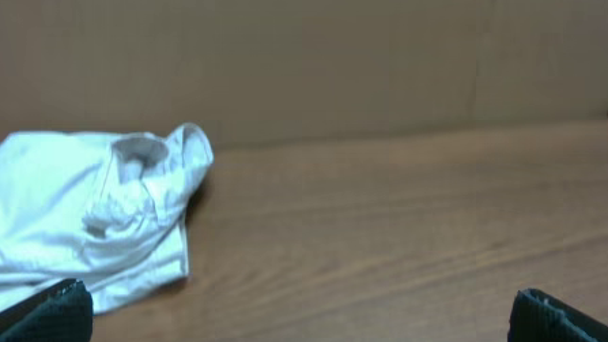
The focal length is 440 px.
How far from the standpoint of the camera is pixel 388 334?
0.387 m

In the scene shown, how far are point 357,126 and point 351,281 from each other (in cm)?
30.3

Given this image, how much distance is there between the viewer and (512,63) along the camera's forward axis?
67.0 centimetres

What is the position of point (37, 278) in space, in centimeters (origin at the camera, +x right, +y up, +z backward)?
(-24.0, -9.7, -40.0)

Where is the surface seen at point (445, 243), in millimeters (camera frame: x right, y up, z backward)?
(153, -78, -483)

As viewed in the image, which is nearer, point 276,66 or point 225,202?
point 225,202

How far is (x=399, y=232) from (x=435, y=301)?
0.099m

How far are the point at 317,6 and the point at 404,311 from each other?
0.387m

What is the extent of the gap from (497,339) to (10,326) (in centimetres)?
39.3

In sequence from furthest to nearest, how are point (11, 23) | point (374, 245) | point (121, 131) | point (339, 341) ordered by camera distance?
point (121, 131), point (11, 23), point (374, 245), point (339, 341)

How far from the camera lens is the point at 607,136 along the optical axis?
68.1 cm

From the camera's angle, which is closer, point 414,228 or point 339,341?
point 339,341

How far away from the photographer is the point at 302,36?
589 millimetres

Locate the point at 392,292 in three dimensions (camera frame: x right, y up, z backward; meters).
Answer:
(0.084, -0.115, -0.426)

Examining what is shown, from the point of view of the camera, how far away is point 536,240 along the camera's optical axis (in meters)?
0.485

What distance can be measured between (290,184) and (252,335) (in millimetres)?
232

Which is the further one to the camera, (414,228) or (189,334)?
(414,228)

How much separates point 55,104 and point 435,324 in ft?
1.760

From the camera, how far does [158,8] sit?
540mm

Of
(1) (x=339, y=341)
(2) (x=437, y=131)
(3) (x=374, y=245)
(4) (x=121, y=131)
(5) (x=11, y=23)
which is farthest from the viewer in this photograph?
(2) (x=437, y=131)

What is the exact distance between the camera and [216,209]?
0.538 m

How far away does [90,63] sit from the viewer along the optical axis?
1.844 ft

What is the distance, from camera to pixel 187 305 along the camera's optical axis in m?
0.416
